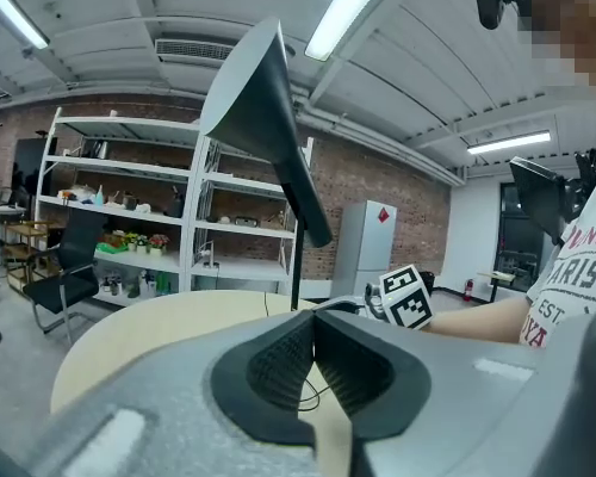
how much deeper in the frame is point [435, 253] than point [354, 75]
1.8 m
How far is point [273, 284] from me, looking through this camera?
2.2 m
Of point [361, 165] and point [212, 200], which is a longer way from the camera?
point [361, 165]
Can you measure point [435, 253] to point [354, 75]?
3.6 m
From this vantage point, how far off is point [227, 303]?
0.8 m
